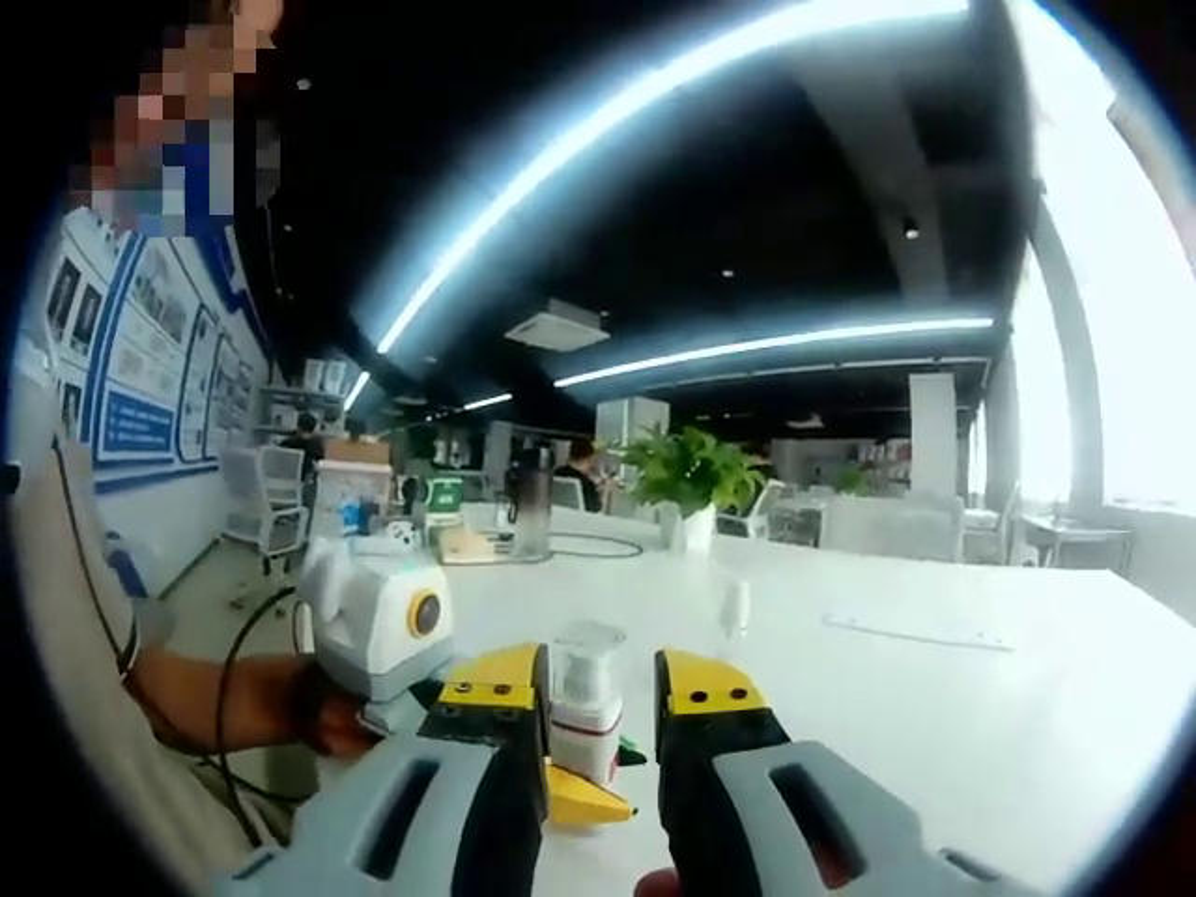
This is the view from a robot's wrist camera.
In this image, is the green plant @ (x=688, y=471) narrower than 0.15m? No.
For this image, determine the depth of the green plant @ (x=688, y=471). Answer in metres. Approximately 0.918m.
